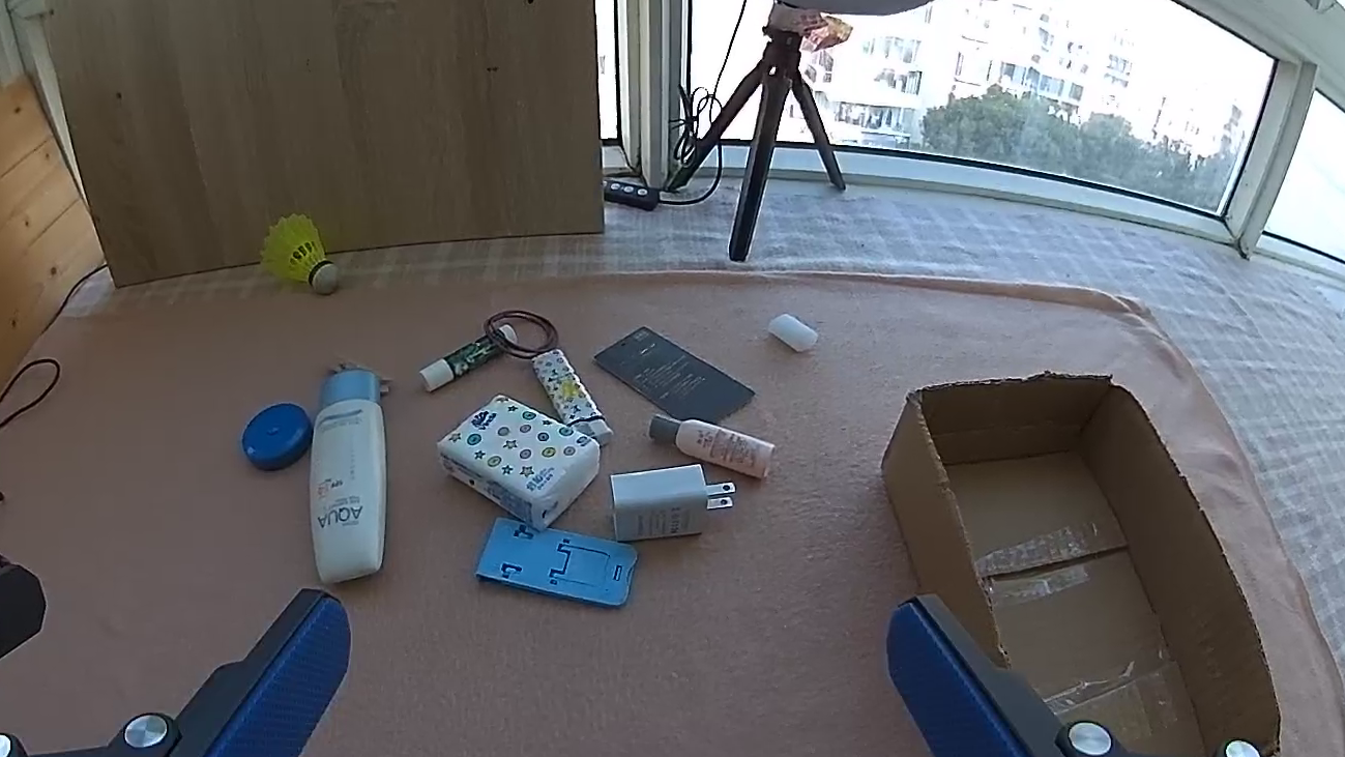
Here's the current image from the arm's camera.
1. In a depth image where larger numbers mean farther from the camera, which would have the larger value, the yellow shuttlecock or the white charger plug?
the yellow shuttlecock
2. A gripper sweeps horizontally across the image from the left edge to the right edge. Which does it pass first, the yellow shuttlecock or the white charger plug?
the yellow shuttlecock
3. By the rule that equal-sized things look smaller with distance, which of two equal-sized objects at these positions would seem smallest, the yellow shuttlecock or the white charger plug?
the yellow shuttlecock
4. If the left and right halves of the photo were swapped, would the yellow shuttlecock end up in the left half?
no
